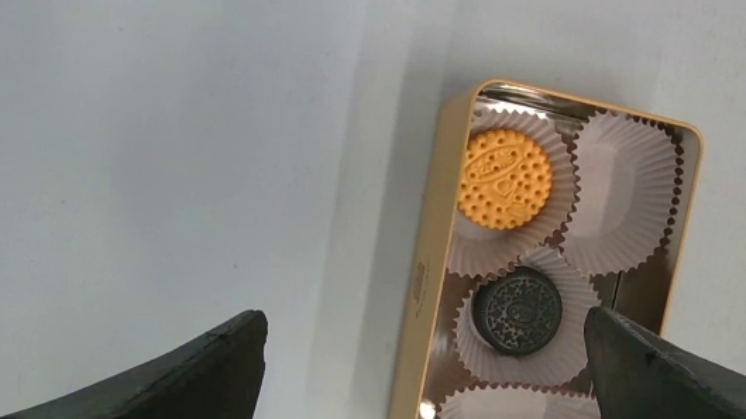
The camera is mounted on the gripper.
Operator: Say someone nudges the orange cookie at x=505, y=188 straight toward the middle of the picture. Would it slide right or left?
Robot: left
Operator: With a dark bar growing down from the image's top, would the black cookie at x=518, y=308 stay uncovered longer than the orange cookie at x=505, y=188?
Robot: yes
